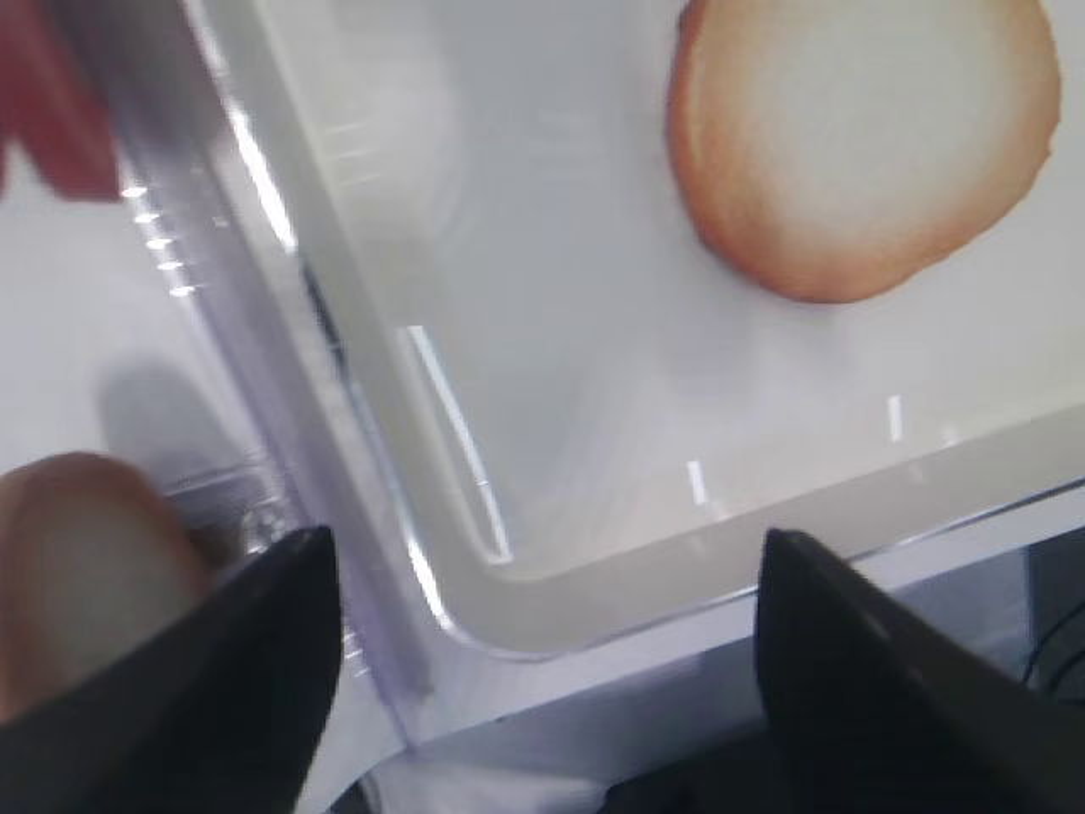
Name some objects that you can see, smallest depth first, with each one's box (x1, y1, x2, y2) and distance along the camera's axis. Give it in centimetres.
1. red object: [0, 0, 119, 200], 12.4 cm
2. brown oval object: [0, 453, 210, 721], 16.3 cm
3. brown oval object: [668, 0, 1061, 302], 21.6 cm
4. white plastic tray: [234, 0, 1085, 653], 23.1 cm

